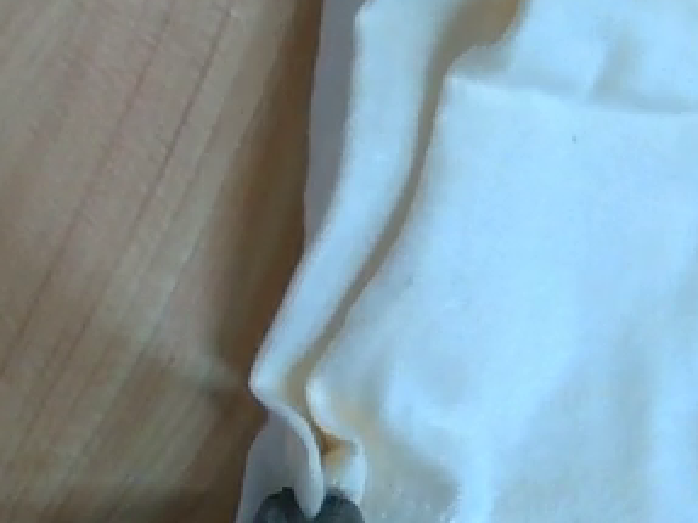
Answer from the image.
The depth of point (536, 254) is 15.2 cm.
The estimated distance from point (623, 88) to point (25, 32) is 8.2 cm.
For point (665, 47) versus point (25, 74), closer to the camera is point (25, 74).
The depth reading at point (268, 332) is 14.1 cm.
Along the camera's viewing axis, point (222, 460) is 14.6 cm out.
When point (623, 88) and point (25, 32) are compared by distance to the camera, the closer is point (25, 32).
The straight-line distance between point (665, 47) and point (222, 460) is 8.6 cm.
